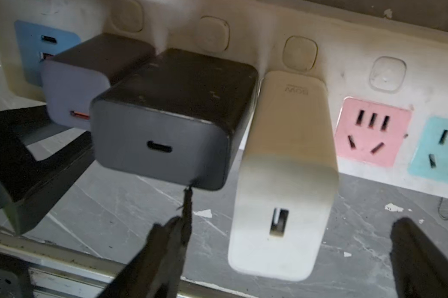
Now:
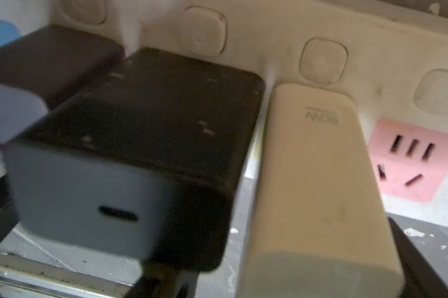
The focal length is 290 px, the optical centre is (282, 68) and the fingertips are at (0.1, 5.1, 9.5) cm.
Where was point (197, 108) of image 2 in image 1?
[208, 84]
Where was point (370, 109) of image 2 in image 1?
[337, 89]
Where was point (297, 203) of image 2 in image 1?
[273, 135]
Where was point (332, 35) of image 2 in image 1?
[305, 33]
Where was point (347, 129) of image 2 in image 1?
[315, 98]
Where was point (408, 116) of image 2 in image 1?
[366, 94]
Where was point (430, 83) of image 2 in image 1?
[379, 67]
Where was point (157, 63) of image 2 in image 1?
[179, 57]
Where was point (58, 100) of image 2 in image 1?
[117, 79]
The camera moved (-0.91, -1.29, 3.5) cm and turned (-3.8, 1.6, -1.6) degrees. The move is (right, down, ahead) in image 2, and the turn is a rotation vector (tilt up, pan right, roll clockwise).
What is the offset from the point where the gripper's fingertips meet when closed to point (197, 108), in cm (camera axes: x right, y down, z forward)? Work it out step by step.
Same point in image 1: (208, 84)
Lens distortion: small
With the camera's turn undone = (208, 84) rotated by (3.8, -1.6, 1.6) degrees = (199, 63)
Disparity in y = 63 - 108 = -45 px
Pixels from centre = 63 - 68 = -5 px
Depth = (focal length * move down - pixels from centre * move ahead) / disparity = (290 * (-1.29) - (-5) * 3.5) / (-45) = (-374.1 - (-17.5)) / (-45) = -356.6 / (-45) = 7.9 cm
Right of the camera = (x - centre x) * depth / focal length = (197 - 282) * 7.9 / 290 = -2.3 cm
Down from the camera = (y - centre y) * depth / focal length = (108 - 68) * 7.9 / 290 = 1.1 cm
Offset = (right, down, depth) - fingertips = (-2.3, 1.1, 7.9) - (0.1, 5.1, 9.5) = (-2.4, -4.0, -1.6) cm
Between the fingers? no
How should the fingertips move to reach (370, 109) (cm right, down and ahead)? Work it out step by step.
Same point in image 1: (337, 89)
Lens distortion: small
With the camera's turn undone = (337, 89) rotated by (3.8, -1.6, 1.6) degrees = (328, 71)
Disparity in x = 328 - 370 = -42 px
Pixels from centre = 328 - 282 = 46 px
Depth = (focal length * move right - pixels from centre * move ahead) / disparity = (290 * (-0.91) - 46 * 3.5) / (-42) = (-263.9 - 161) / (-42) = -424.9 / (-42) = 10.1 cm
Right of the camera = (x - centre x) * depth / focal length = (370 - 282) * 10.1 / 290 = 3.1 cm
Down from the camera = (y - centre y) * depth / focal length = (109 - 68) * 10.1 / 290 = 1.4 cm
Offset = (right, down, depth) - fingertips = (3.1, 1.4, 10.1) - (0.1, 5.1, 9.5) = (3.0, -3.7, 0.6) cm
Between the fingers? no
